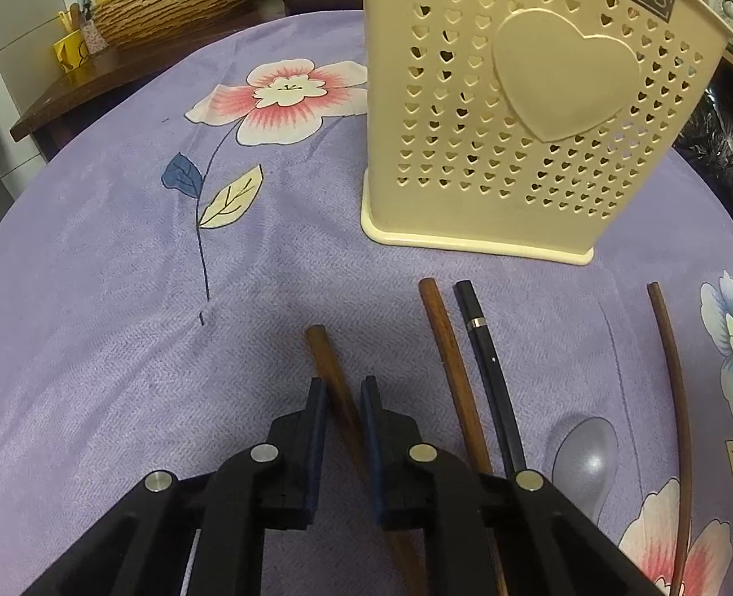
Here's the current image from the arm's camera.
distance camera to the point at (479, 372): 0.134 m
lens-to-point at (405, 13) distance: 0.073 m
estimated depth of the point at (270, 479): 0.073 m
